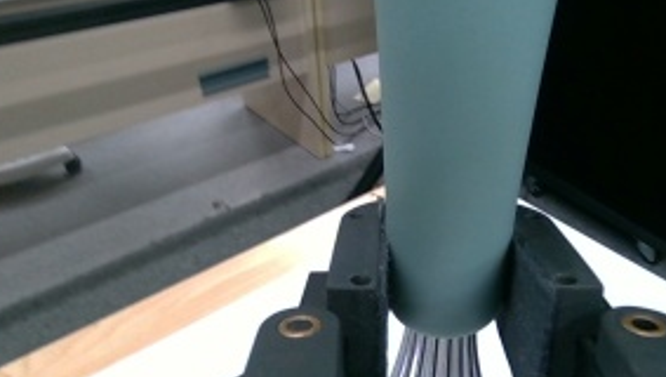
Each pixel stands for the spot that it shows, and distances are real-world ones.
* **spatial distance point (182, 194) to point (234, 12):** 2.0ft.
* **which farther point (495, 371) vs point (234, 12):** Point (234, 12).
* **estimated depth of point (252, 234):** 5.1ft.
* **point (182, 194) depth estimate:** 5.7ft.
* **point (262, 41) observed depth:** 5.0ft.
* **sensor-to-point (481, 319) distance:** 0.3ft.
